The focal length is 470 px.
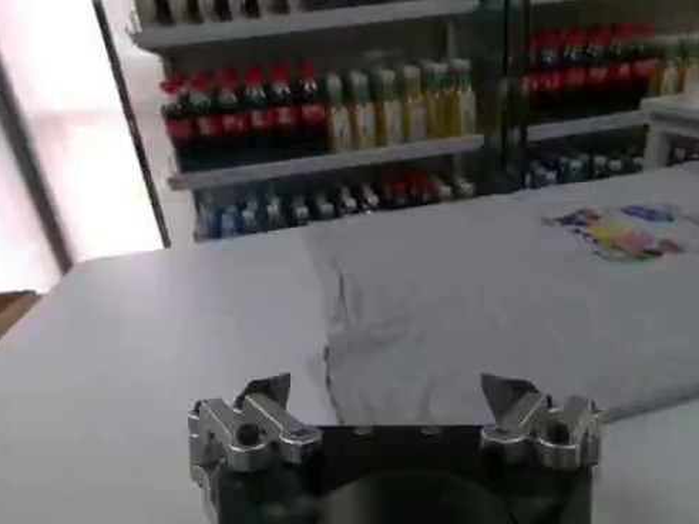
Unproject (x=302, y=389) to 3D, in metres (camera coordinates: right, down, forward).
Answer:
(-0.031, 0.084, 0.310)

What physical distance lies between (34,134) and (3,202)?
1.052 feet

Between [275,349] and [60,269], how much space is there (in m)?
1.981

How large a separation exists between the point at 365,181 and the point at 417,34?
1.702 feet

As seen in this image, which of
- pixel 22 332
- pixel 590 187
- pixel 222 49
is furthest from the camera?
pixel 222 49

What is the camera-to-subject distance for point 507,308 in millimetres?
371

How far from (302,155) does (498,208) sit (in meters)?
0.819

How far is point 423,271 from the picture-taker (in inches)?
17.66

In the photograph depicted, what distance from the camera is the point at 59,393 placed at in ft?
1.103

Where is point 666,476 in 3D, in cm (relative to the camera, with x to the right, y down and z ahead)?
(15.2, 10.3, 21.9)

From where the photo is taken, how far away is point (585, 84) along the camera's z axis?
1339 millimetres

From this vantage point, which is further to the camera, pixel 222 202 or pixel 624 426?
pixel 222 202

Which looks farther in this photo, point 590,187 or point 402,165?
point 402,165

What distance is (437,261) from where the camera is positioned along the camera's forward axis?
465mm

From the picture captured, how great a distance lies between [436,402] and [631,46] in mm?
1461

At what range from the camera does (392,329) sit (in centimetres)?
36.2

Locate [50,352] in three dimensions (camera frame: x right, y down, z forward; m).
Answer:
(-0.247, 0.075, 0.390)

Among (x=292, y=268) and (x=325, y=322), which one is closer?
(x=325, y=322)

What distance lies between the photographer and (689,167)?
64.0cm

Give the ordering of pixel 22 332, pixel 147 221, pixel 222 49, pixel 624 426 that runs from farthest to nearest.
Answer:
pixel 147 221 → pixel 222 49 → pixel 22 332 → pixel 624 426

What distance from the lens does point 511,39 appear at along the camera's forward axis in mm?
1148

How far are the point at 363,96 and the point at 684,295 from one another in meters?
1.064

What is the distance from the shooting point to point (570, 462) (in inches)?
4.97
